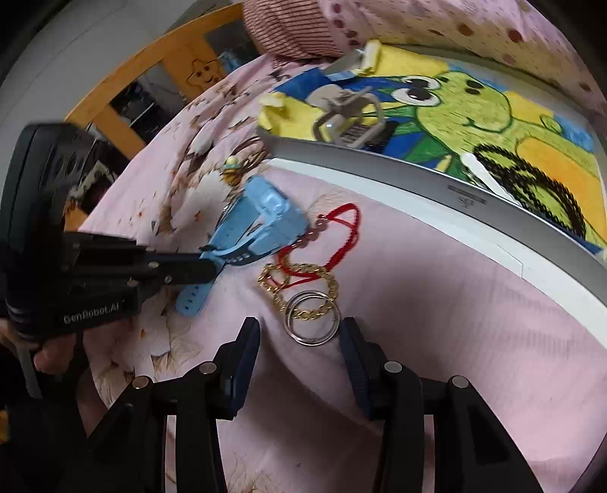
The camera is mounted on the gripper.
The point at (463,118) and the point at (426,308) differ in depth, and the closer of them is the point at (426,308).
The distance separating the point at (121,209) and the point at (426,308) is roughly 17 in.
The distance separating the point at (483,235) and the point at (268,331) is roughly 5 in.
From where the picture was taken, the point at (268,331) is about 5 in away.
